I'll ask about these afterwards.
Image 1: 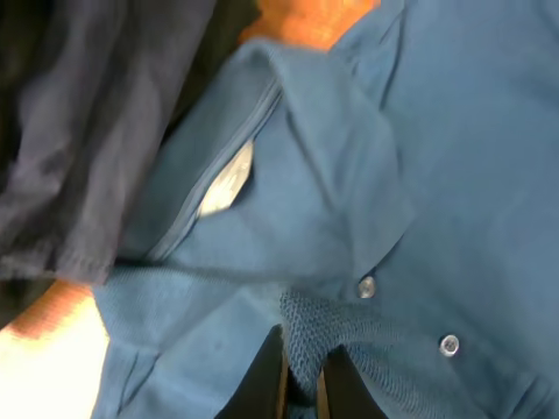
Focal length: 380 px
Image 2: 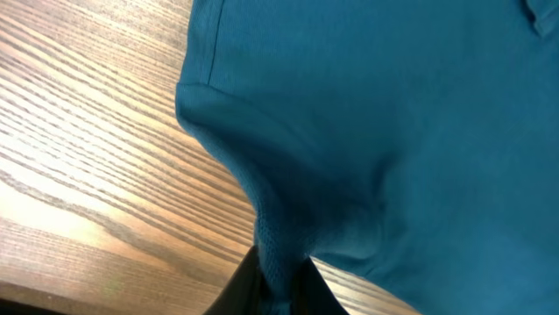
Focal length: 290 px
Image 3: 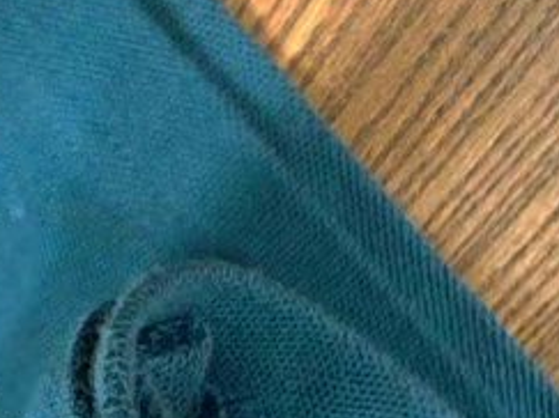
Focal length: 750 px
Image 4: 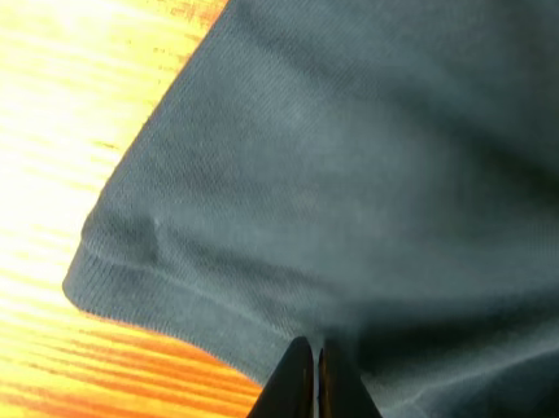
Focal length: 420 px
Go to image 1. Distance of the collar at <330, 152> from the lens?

roughly 21 centimeters

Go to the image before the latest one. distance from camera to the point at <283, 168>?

roughly 11 centimeters

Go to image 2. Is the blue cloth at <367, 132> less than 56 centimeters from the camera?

yes

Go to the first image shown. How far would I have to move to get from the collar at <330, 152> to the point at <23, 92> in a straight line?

roughly 14 centimeters

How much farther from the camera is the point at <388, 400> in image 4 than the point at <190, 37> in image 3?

3 centimeters

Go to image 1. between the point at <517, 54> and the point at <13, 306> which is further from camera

the point at <517, 54>

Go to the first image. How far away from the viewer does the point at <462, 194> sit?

roughly 22 centimeters

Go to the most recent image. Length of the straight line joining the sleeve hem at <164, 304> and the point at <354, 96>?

roughly 8 centimeters

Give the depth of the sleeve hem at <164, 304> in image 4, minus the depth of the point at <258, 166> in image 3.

3 centimeters

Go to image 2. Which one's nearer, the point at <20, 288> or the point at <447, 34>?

the point at <447, 34>

